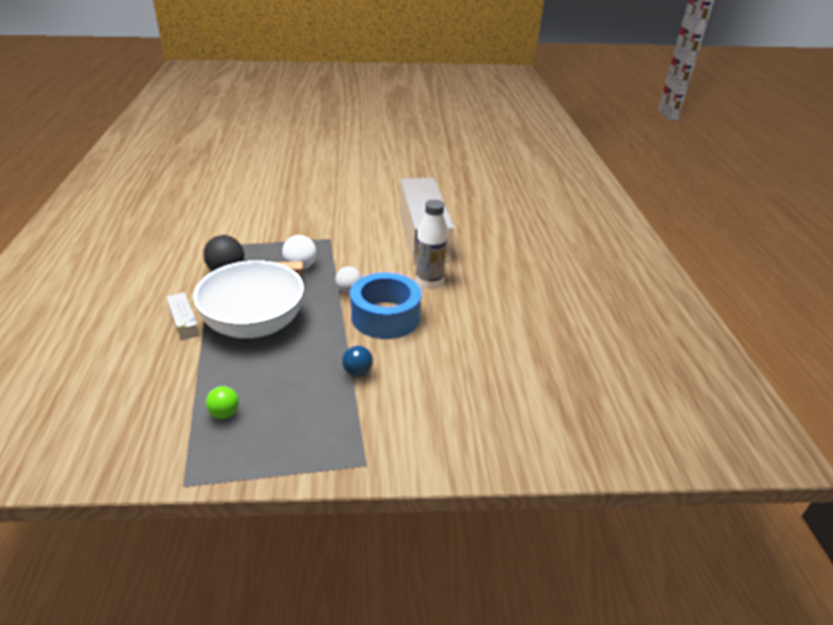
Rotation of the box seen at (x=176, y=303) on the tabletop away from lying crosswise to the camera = 62°
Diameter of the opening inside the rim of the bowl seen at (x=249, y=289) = 0.150 m
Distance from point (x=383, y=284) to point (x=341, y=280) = 0.068 m
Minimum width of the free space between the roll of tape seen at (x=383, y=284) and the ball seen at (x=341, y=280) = 0.015 m
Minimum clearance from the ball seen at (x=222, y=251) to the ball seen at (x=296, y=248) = 0.062 m
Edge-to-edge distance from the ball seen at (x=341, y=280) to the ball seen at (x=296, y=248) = 0.061 m
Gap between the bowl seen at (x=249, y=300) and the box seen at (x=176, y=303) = 0.013 m
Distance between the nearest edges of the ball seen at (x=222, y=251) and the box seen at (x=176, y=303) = 0.070 m
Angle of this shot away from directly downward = 53°
